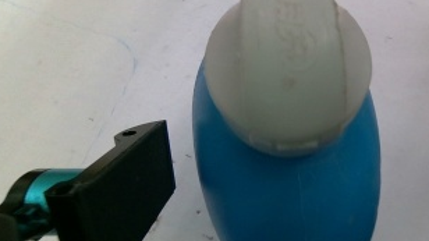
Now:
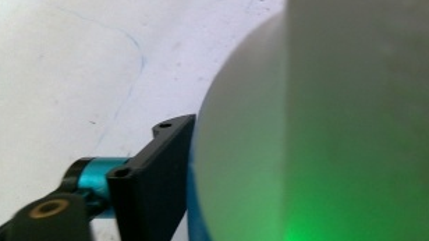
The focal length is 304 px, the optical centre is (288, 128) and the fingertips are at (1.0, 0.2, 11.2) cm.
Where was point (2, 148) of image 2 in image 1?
[7, 145]
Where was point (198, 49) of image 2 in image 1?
[184, 50]
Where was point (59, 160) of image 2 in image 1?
[61, 153]
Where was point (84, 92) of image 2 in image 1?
[82, 92]
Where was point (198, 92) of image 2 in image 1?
[186, 88]
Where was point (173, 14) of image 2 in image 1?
[160, 20]
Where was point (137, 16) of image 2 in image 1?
[128, 23]
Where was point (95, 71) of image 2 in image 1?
[91, 74]
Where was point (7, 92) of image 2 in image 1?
[9, 96]
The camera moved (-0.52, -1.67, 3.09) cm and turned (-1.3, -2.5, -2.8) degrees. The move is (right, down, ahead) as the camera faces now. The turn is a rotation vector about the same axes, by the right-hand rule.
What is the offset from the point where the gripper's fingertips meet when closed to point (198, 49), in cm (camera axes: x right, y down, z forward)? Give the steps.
Match in image 1: (184, 50)
Lens distortion: small
With the camera's turn undone = (184, 50) rotated by (1.3, 2.5, 2.8) degrees = (202, 39)
Disparity in y = 39 − 49 = -10 px
Pixels from centre = 39 − 128 = -89 px
Depth = (focal length × move down − pixels from centre × move ahead) / disparity = (304 × (-1.67) − (-89) × 3.09) / (-10) = (-507.68 − (-275.01)) / (-10) = -232.67 / (-10) = 23.3 cm
Right of the camera = (x − centre x) × depth / focal length = (198 − 288) × 23.3 / 304 = -6.9 cm
Down from the camera = (y − centre y) × depth / focal length = (49 − 128) × 23.3 / 304 = -6.1 cm
From the fingertips = (right, down, depth) − fingertips = (-6.9, -6.1, 23.3) − (1.0, 0.2, 11.2) = (-7.9, -6.3, 12.1) cm
Would the fingertips close on that exact spot? no
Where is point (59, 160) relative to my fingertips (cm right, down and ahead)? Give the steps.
Match in image 1: (61, 153)
Lens distortion: small
With the camera's turn undone = (61, 153) rotated by (1.3, 2.5, 2.8) degrees = (81, 135)
Disparity in y = 135 − 160 = -25 px
Pixels from centre = 135 − 128 = 7 px
Depth = (focal length × move down − pixels from centre × move ahead) / disparity = (304 × (-1.67) − 7 × 3.09) / (-25) = (-507.68 − 21.63) / (-25) = -529.31 / (-25) = 21.2 cm
Right of the camera ≈ -16.2 cm
Down from the camera ≈ 2.3 cm
From the fingertips = (right, down, depth) − fingertips = (-16.2, 2.3, 21.2) − (1.0, 0.2, 11.2) = (-17.2, 2.1, 10.0) cm
Would the fingertips close on that exact spot? no
